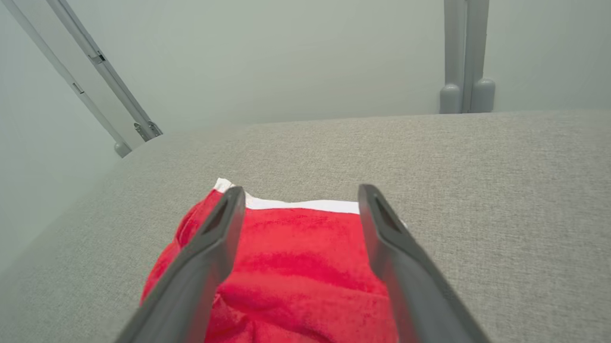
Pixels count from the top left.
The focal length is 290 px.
Q: Is the spot at (94, 222) more remote from the camera than the spot at (196, 118)? Format: JSON
A: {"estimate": false}
Q: Camera distance of the spot at (547, 204) (inches)? Round it. Format: JSON
A: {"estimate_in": 9}
Q: Is the spot at (125, 29) in excess of 13 inches from the lens? Format: JSON
A: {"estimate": true}
Q: Looking at this photo, what's the depth of the spot at (388, 2) (inches)? Round it. Format: JSON
A: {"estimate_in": 21}
Q: How far off is the spot at (483, 40) from whoever took this picture (inches)? Round it. Format: JSON
A: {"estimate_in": 21}
Q: How far off is the spot at (538, 319) from whoever took this picture (inches)? Round it. Format: JSON
A: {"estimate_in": 7}
